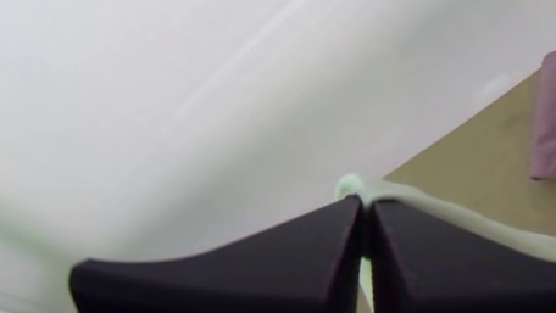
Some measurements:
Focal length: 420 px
Measure the straight-line distance from point (68,67) to point (139,80). Answer in m. No need to be exact. Answer in JSON.
Answer:
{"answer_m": 0.09}
Is point (533,139) nearer the camera than point (68,67), or is it the reverse? Answer in JSON.
Answer:
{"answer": "point (533,139)"}
What's the camera's distance to point (139,80)? Answer in m. No need to be exact. Answer in JSON.
Answer:
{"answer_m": 0.47}
Using depth, how far is point (187,219) from point (363,6)? Answer in m. No need to be exact. Answer in JSON.
Answer:
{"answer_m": 0.43}
Compute the depth of point (45,104) in camera coordinates. Answer in m. No need to be exact. Answer in JSON.
Answer:
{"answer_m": 0.48}
